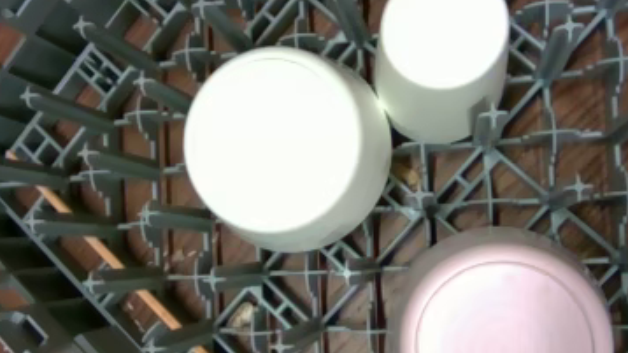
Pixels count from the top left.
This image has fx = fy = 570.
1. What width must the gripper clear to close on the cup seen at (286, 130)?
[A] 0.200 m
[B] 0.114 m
B
